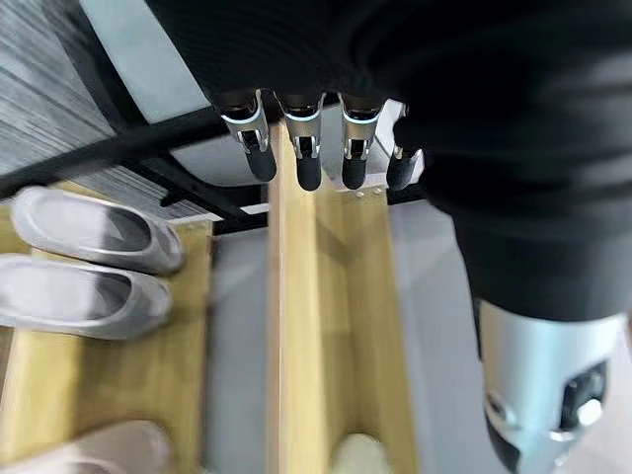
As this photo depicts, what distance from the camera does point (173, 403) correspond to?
52.4cm

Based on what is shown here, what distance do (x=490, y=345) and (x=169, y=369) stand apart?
0.584 meters

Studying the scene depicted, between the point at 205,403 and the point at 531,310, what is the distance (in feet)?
1.964

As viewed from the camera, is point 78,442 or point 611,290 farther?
point 78,442

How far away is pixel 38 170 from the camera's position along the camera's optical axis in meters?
0.391

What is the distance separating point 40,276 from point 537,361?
506 millimetres

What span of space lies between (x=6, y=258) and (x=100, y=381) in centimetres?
21.4

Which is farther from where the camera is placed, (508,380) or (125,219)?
(125,219)

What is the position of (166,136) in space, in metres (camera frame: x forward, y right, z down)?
(0.336, -0.169, -0.128)

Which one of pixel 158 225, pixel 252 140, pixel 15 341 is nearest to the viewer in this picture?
pixel 252 140

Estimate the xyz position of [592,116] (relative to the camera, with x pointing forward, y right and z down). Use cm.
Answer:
(4.6, 4.0, -2.1)

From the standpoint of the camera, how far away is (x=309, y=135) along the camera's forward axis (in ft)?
0.520

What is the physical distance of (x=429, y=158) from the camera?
0.069 metres

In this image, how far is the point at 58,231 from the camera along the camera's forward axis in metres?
0.408

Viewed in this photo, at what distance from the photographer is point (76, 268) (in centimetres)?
41.8

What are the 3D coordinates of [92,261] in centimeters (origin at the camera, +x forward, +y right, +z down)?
(44.8, -33.2, 0.9)

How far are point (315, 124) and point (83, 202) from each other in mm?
445

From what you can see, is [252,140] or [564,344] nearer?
[564,344]

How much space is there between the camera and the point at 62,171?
1.268 feet

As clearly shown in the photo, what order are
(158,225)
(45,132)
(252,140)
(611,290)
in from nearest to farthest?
(611,290) → (252,140) → (158,225) → (45,132)

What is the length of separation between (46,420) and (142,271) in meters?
0.225

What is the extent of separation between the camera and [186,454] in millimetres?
502

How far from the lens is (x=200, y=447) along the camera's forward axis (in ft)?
1.713
